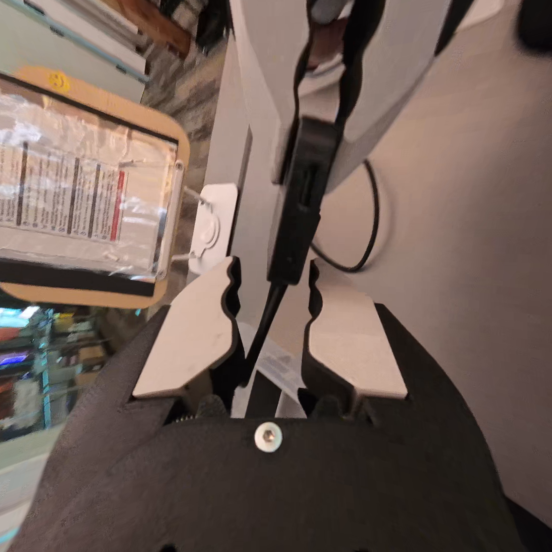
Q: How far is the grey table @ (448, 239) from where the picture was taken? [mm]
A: 252 millimetres
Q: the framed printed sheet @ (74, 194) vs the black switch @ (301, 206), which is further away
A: the framed printed sheet
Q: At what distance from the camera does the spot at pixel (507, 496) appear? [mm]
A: 210 millimetres
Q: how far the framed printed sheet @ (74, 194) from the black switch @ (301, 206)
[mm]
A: 441 millimetres
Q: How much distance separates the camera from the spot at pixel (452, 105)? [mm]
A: 256 millimetres
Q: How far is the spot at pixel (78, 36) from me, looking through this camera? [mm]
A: 2703 millimetres
